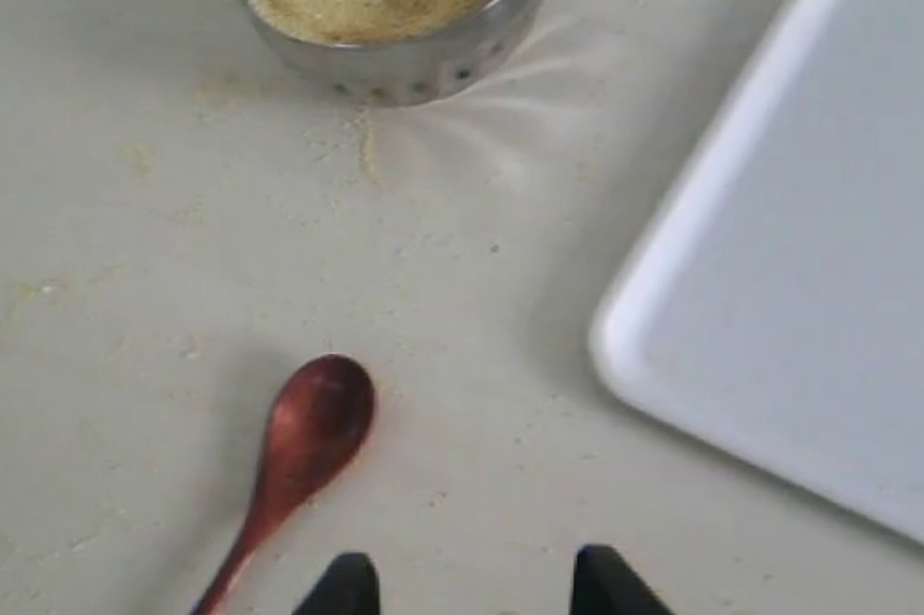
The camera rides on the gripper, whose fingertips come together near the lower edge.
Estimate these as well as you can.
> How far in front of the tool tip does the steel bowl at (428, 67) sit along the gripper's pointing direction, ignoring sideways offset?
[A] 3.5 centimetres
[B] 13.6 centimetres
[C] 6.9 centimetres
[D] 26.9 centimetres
[D]
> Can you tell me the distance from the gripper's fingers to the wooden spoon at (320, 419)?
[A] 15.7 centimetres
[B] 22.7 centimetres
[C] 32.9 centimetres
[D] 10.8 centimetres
[B]
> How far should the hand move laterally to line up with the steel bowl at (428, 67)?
Left by 1.4 centimetres.
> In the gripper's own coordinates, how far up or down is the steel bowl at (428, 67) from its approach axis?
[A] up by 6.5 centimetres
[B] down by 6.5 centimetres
[A]
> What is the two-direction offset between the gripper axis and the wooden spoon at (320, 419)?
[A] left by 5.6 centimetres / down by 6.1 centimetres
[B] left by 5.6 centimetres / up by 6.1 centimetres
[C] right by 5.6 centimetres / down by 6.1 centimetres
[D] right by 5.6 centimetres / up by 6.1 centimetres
[A]
